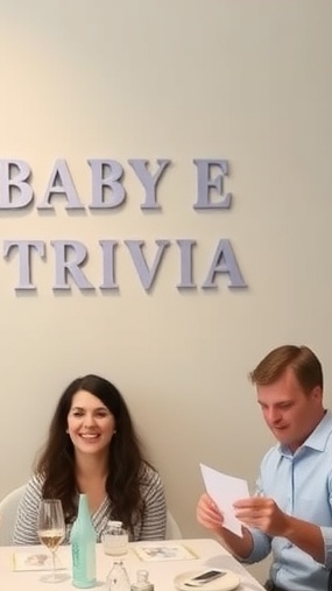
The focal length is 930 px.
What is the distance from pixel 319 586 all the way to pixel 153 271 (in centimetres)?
130

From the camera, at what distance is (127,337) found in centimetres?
344

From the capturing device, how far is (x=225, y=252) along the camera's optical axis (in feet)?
11.5

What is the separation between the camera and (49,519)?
2306mm

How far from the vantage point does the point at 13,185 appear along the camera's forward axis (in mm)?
3363

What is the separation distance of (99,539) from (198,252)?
113 cm

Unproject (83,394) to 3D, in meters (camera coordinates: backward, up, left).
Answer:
(-3.23, -0.34, 0.29)

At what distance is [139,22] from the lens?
11.3ft

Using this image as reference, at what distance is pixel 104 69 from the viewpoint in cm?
343

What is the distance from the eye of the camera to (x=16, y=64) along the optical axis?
11.1 feet

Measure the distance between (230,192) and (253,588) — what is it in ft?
5.40

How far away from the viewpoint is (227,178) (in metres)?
3.52

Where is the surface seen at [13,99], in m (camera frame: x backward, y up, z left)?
(-3.38, 0.69, 0.54)

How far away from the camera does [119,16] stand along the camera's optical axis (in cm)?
344

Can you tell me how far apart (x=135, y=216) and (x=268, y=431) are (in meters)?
0.95

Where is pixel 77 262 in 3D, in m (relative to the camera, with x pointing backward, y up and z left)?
(-3.40, 0.12, 0.32)

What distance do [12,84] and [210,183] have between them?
0.79 metres

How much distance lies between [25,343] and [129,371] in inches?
15.7
